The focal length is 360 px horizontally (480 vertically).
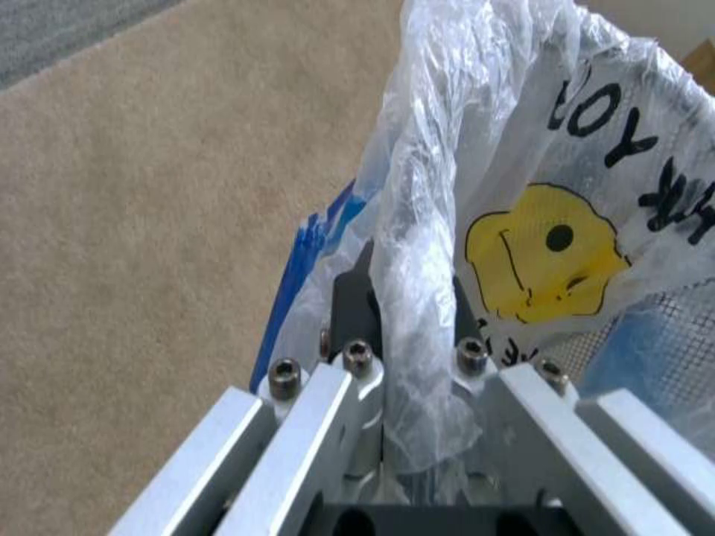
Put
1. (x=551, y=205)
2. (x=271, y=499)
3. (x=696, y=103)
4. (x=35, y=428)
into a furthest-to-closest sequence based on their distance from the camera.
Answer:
(x=35, y=428)
(x=551, y=205)
(x=696, y=103)
(x=271, y=499)

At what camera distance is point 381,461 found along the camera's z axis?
0.097 m

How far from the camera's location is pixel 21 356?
394 mm

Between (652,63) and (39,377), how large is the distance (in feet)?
1.810

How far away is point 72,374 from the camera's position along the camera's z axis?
1.346ft

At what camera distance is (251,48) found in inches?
28.96

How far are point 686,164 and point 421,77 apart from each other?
141 millimetres

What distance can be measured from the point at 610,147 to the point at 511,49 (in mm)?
74

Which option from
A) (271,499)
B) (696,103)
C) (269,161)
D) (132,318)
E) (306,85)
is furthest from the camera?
(306,85)

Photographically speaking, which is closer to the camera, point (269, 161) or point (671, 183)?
point (671, 183)

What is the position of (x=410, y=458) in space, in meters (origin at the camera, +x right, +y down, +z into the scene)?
(0.013, 0.034, 0.090)

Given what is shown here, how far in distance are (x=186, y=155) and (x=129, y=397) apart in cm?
29.1

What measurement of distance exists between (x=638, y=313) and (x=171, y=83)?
0.672 metres

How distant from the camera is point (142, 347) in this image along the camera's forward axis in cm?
45.6

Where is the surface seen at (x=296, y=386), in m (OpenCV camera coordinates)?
(-0.015, 0.022, 0.093)

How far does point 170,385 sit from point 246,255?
182 mm

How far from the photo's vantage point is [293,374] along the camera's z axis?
93mm

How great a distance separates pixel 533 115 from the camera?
0.166 meters

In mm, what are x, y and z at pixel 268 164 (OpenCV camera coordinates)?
(-159, -146, 659)

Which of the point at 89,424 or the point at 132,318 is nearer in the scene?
the point at 89,424

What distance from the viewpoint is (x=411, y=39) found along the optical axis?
0.122m

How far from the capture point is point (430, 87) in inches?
4.48

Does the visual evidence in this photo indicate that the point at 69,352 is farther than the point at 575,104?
Yes
